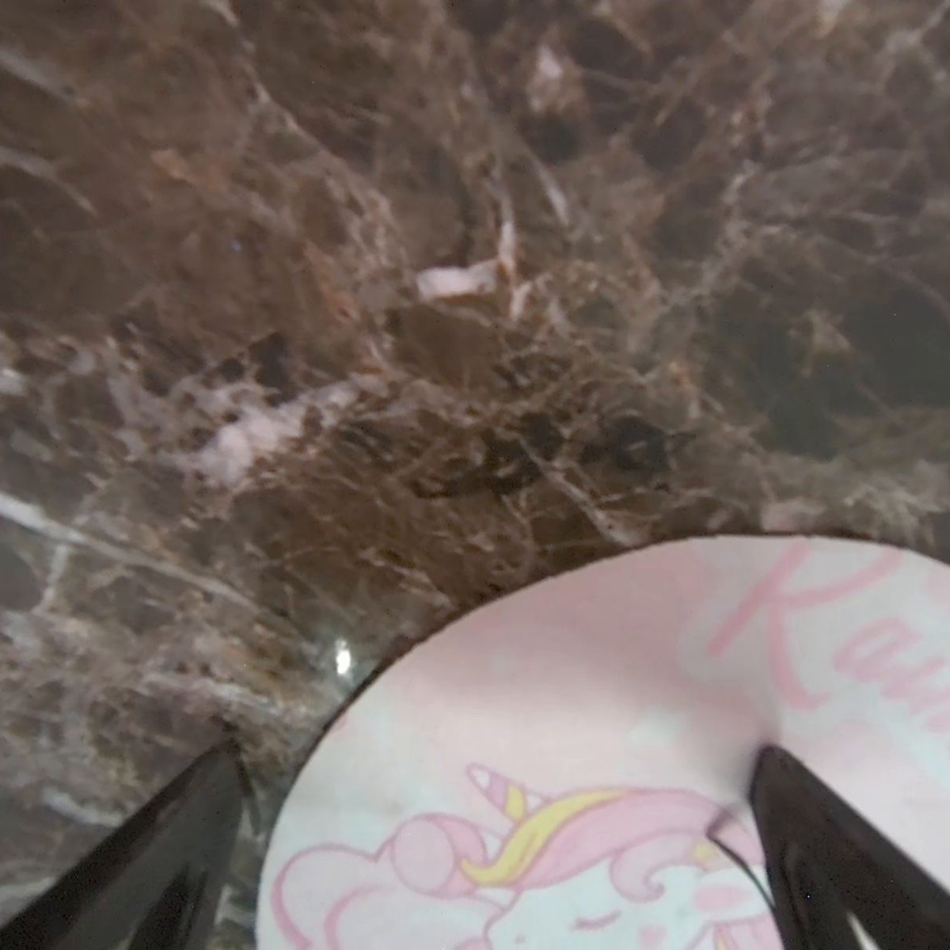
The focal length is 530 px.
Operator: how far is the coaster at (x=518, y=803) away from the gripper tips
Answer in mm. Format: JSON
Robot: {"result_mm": 6}
